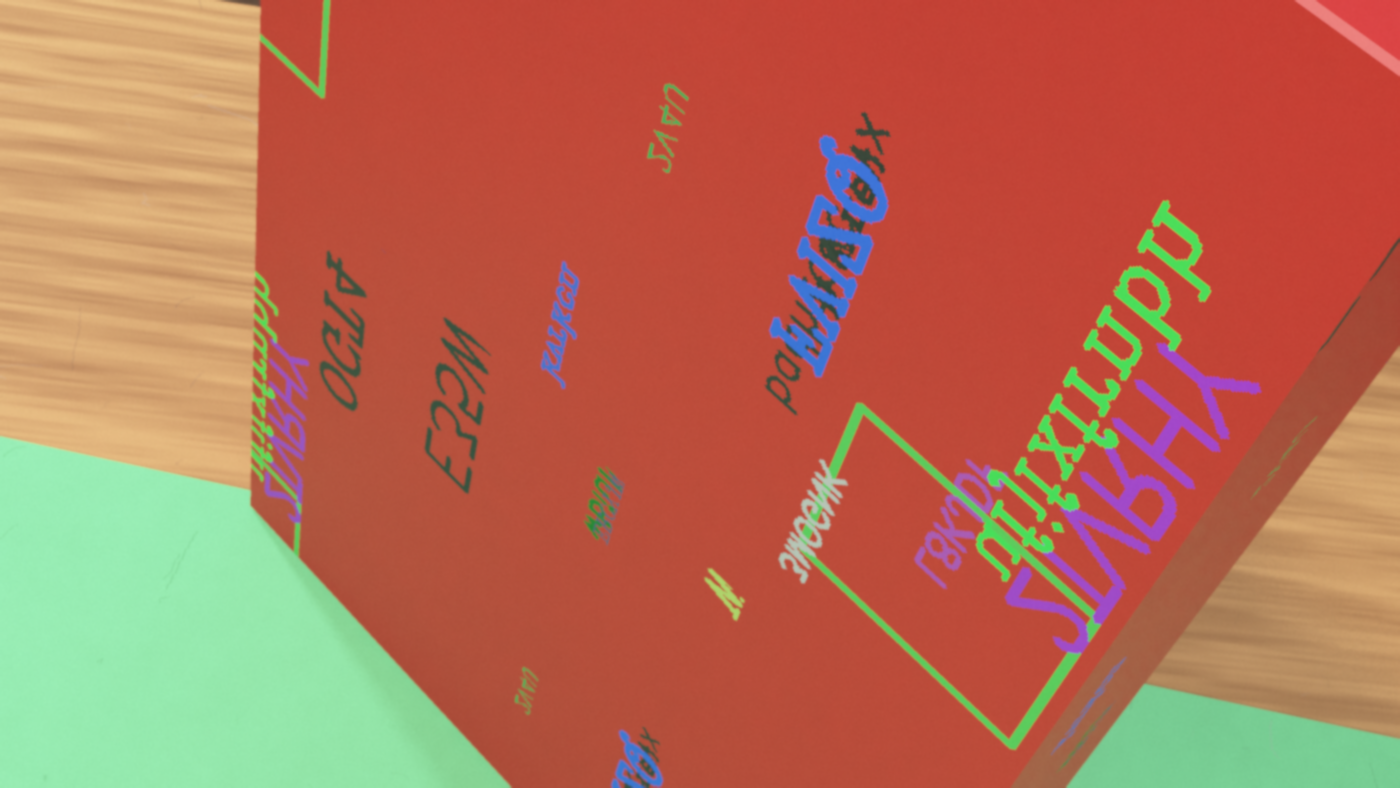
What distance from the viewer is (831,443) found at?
279mm

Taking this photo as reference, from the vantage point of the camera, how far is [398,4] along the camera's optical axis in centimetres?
30.6

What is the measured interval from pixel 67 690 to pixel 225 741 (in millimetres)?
36

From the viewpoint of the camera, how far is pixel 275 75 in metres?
0.346

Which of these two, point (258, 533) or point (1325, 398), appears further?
point (258, 533)

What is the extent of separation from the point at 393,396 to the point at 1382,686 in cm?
27.3

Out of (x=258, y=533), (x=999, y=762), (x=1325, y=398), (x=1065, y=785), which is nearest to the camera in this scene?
(x=1325, y=398)

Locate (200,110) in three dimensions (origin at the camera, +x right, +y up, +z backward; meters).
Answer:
(-0.139, 0.079, -0.536)

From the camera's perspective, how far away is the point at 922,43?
228 millimetres

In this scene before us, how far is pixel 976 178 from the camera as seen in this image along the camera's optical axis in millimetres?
232

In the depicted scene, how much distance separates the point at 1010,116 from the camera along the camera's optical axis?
0.223 metres

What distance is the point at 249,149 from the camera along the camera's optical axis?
53.1cm

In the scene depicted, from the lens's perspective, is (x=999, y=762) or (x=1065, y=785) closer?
(x=999, y=762)

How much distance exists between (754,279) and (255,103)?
0.307 meters

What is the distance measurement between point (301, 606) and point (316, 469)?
4.3 cm

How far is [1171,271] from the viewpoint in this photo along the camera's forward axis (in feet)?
0.712

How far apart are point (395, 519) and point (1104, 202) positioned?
0.716ft

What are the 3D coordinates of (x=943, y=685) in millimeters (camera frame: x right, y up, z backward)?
(36, -44, -288)

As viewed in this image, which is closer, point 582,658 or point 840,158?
point 840,158

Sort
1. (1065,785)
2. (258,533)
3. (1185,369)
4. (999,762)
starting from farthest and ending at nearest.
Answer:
(258,533), (1065,785), (999,762), (1185,369)

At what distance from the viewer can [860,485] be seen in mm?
279

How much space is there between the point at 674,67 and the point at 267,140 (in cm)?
12.4

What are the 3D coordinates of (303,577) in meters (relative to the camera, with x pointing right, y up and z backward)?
(-0.093, -0.043, -0.450)
